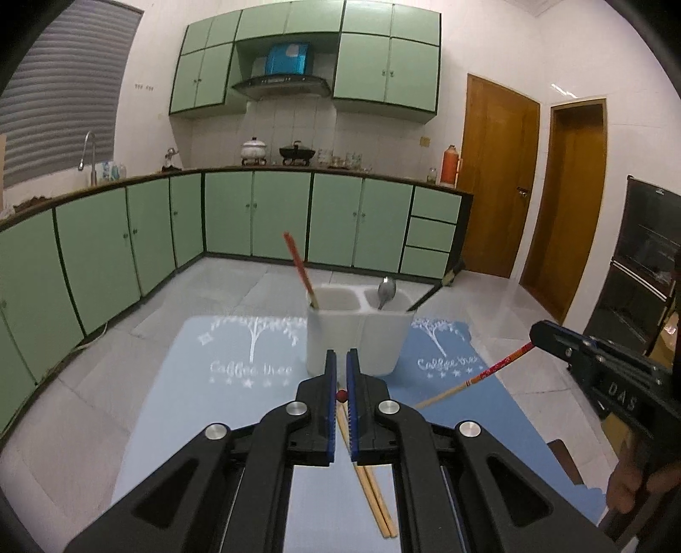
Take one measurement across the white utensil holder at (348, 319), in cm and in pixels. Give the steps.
Actual span: about 14.0 cm
Opposite edges: (307, 334), (406, 337)
Span in pixels = sqrt((406 - 307)^2 + (337 - 334)^2) = 99 px
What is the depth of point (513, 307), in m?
1.826
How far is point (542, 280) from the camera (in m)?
2.128
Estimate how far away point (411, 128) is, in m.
1.955
